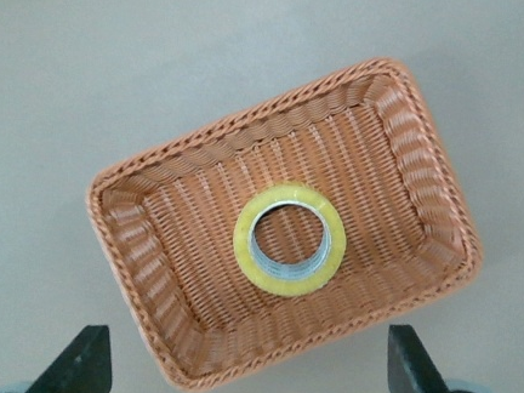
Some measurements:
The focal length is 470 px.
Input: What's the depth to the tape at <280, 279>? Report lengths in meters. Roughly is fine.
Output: Approximately 0.47 m.
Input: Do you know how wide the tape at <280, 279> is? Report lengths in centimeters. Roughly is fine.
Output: Approximately 11 cm.
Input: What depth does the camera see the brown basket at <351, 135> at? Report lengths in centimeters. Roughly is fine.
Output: Approximately 51 cm.
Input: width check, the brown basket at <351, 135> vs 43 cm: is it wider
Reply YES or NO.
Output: NO.
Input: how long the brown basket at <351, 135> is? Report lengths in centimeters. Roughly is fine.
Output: Approximately 34 cm.
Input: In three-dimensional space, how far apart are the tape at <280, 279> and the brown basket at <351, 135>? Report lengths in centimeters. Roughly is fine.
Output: Approximately 17 cm.
